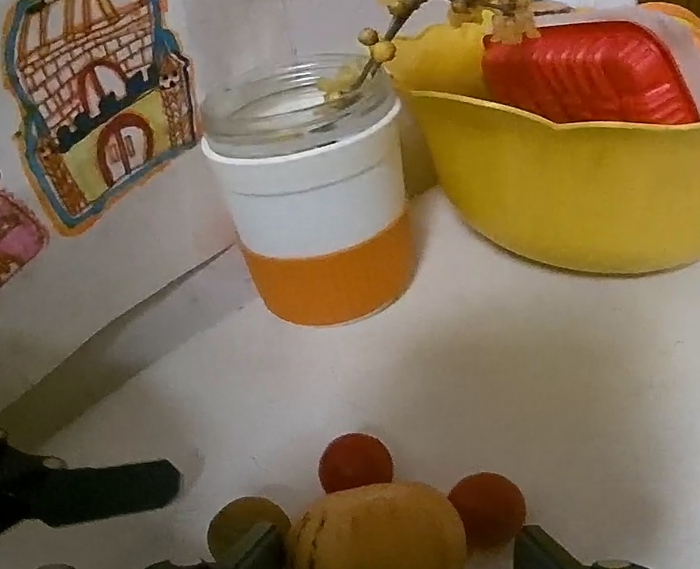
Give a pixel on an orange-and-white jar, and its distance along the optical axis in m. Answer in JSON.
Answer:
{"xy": [324, 204], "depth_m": 0.232}

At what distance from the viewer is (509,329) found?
254 millimetres

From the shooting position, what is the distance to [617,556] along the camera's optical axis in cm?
16.1

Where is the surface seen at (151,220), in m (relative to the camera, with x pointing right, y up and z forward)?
(-0.089, 0.031, 0.258)

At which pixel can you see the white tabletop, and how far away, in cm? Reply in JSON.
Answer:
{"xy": [668, 420], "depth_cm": 19.8}

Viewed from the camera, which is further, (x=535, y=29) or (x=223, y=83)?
(x=223, y=83)

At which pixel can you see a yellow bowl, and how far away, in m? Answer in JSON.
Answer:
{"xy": [605, 181], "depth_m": 0.208}

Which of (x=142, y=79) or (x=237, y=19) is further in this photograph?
(x=237, y=19)

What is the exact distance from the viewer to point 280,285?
0.870ft

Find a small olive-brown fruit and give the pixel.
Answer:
[243, 524]

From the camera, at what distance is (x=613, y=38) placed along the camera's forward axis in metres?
0.21

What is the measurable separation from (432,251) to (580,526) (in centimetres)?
17.1

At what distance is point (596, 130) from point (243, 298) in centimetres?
19.0

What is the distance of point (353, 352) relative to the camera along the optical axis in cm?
26.1

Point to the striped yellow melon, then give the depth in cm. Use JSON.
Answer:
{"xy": [377, 560], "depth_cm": 11.9}

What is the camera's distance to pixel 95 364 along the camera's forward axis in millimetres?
263

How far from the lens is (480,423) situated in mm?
217

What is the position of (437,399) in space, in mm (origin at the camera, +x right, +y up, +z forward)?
(34, -45, 230)

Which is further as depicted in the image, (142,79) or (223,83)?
(223,83)

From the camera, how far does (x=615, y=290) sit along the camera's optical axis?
26.3 centimetres

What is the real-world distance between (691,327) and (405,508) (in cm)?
17.9

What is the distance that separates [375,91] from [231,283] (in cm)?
12.6
